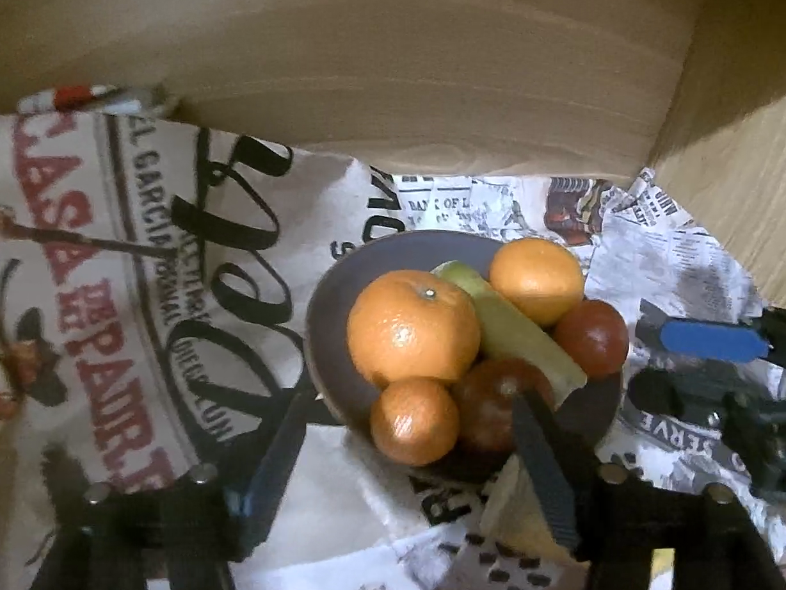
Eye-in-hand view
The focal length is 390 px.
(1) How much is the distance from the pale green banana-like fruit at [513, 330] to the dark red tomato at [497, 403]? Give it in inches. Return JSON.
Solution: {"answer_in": 2.2}
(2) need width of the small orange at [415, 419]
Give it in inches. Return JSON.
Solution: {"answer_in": 1.5}
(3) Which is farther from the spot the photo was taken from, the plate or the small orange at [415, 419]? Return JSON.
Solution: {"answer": "plate"}
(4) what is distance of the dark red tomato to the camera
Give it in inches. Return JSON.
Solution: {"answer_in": 6.3}
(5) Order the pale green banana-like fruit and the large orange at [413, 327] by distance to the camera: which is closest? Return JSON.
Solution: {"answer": "large orange"}
